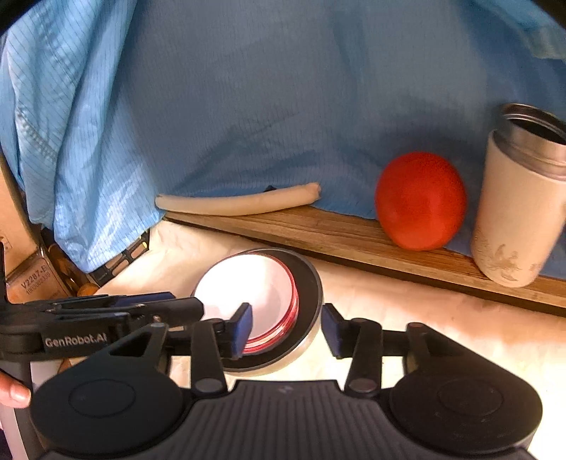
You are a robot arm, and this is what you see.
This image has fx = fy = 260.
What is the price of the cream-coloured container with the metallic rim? The photo cannot show its price.
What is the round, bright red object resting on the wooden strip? It appears to be a red ball.
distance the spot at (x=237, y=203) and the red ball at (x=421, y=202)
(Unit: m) The distance is about 0.181m.
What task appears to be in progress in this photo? The gripper appears to be reaching towards the dishes on the pale surface, possibly to pick one up.
